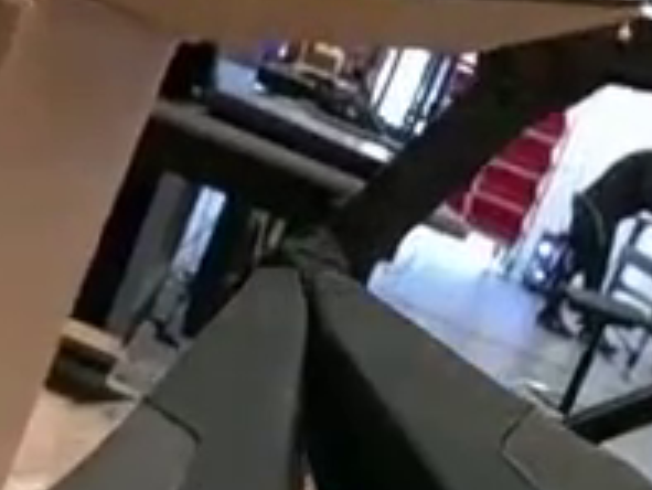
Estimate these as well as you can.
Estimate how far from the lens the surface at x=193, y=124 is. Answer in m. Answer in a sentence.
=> The depth of the surface at x=193, y=124 is 1.210 m.
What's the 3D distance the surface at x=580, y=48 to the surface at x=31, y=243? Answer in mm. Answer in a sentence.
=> A straight line from the surface at x=580, y=48 to the surface at x=31, y=243 would be 455 mm long.
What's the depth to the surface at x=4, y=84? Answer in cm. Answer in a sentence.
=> From the viewpoint of this photo, the surface at x=4, y=84 is 23.7 cm away.
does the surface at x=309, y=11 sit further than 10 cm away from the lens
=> yes
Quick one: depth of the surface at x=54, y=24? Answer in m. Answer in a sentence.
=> The surface at x=54, y=24 has a depth from the camera of 0.250 m.
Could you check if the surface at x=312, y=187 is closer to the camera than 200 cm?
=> yes
